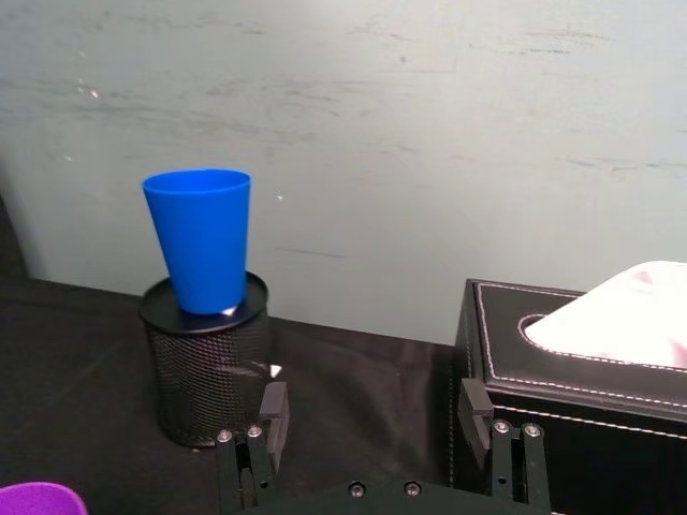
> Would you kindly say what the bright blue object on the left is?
It is a blue plastic cup.
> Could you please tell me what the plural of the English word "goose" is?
Geese
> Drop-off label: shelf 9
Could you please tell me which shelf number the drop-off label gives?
Shelf 9
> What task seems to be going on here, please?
Possibly a robot gripper handling cups
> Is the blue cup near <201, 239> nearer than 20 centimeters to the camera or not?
No
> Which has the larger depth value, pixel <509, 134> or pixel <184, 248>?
Pixel <509, 134>
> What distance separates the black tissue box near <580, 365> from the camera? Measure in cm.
24.0 centimeters
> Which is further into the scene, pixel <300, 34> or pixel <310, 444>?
Pixel <300, 34>
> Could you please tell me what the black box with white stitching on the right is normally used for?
Holding and dispensing tissues
